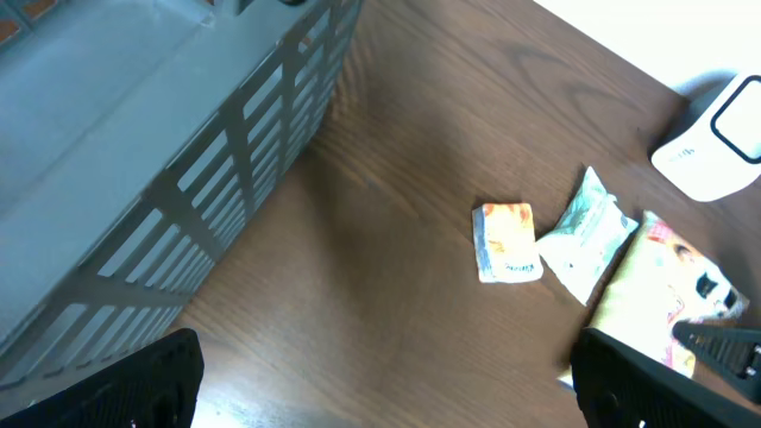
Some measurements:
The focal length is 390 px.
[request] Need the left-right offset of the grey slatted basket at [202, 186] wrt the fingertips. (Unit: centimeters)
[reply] 7.5 cm to the left, approximately.
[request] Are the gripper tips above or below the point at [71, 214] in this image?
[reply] In the image, the gripper tips are below the point at [71, 214].
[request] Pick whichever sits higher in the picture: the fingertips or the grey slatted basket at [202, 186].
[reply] In the picture, the grey slatted basket at [202, 186] appears higher than the fingertips.
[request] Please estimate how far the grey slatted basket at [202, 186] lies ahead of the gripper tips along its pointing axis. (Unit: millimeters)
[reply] Something like 79 mm.
